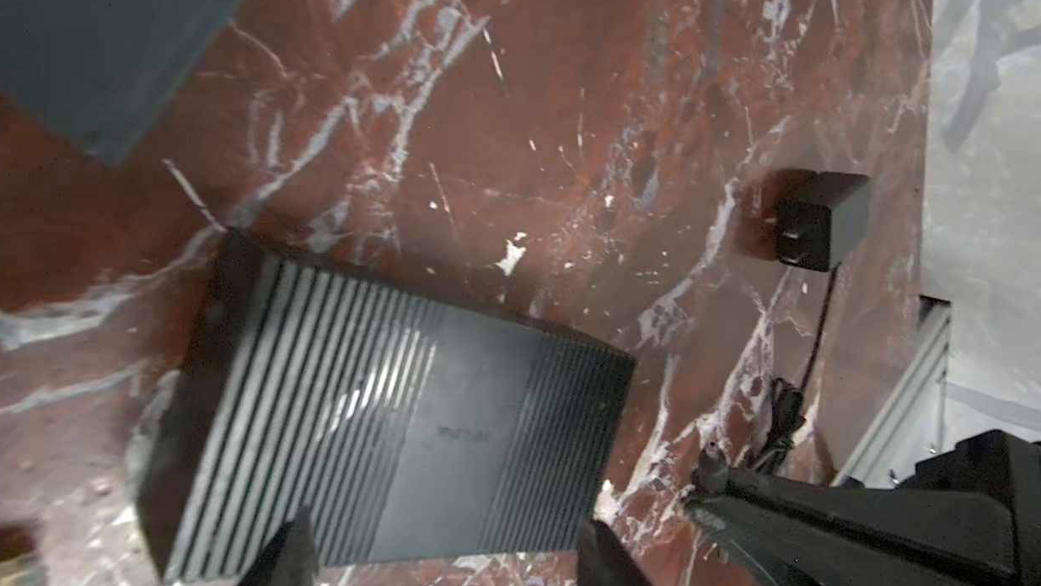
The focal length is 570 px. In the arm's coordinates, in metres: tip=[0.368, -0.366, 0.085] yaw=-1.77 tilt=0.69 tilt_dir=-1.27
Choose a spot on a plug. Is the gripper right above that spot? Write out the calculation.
Plug: pixel (712, 470)
Spot straight below the gripper: (324, 443)
Error right in the picture ≈ 0.123 m
Error up in the picture ≈ -0.036 m
Picture right, in the arm's axes = (cos(yaw), sin(yaw)) = (cos(-1.77), sin(-1.77)) = (-0.198, -0.980)
Picture up, in the arm's axes = (-sin(yaw), cos(yaw)) = (0.980, -0.198)
Move = error right × picture right + error up × picture up = 0.123 × (-0.198, -0.980) + (-0.036) × (0.980, -0.198) = (-0.060, -0.113) m
New position = tip + move = (0.368, -0.366) + (-0.060, -0.113) = (0.308, -0.479) m
Length of the move = √((-0.060)² + (-0.113)²) = 0.128 m
Lined up (within 0.02 m)? 0.128 ≥ 0.02, so no
